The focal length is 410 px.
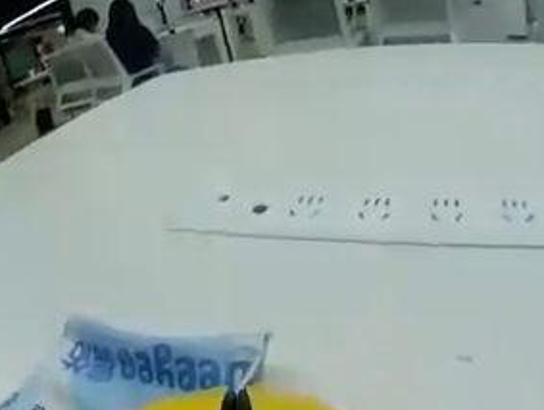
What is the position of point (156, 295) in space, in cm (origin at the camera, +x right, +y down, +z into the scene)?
(-6.1, 4.8, 20.7)

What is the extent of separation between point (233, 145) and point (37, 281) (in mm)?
217

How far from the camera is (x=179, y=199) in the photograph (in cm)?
30.3

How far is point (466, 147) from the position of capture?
0.955ft

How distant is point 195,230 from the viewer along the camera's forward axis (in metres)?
0.259

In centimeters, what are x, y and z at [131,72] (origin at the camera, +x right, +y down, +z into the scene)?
(-94.1, -91.3, 255.9)

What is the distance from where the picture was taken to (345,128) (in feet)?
1.211

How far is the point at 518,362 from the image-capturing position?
128 millimetres

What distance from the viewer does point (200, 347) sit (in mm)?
131

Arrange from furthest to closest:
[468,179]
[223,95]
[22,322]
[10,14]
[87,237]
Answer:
[10,14] > [223,95] > [87,237] > [468,179] > [22,322]

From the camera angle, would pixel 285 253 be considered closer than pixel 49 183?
Yes

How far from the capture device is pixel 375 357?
0.149m

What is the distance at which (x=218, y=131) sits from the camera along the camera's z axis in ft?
1.399

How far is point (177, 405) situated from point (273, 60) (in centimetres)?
75.2

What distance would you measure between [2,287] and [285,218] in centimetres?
20.2

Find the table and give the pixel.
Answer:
(539,335)

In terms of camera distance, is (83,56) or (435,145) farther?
(83,56)

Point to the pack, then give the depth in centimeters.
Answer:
[135, 384], 13.1 centimeters

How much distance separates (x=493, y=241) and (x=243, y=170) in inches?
7.81
